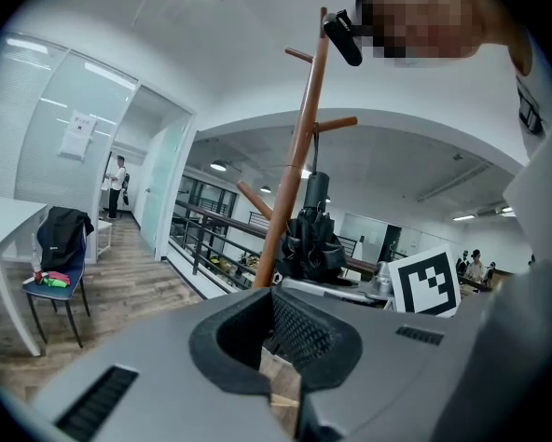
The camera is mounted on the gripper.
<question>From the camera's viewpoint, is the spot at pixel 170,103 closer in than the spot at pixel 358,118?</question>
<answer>No</answer>
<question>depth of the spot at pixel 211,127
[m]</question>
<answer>~1.93 meters</answer>
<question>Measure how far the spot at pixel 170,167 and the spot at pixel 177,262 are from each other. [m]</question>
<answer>~1.64 meters</answer>
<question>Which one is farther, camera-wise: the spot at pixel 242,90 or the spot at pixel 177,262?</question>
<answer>The spot at pixel 177,262</answer>
